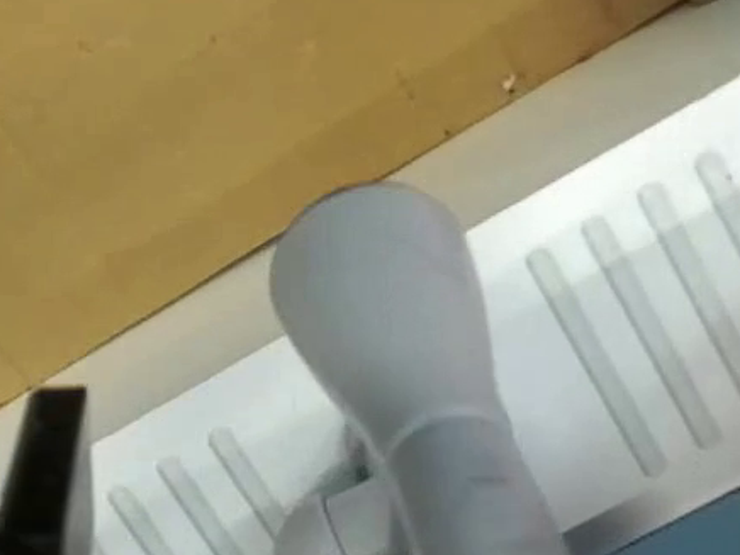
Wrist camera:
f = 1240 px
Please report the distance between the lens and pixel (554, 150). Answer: 40.4 cm.
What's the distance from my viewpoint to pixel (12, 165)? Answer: 44.9 cm.
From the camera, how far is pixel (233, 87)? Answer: 45.6 cm.
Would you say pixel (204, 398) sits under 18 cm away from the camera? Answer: No.
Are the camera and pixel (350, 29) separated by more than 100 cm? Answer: No.
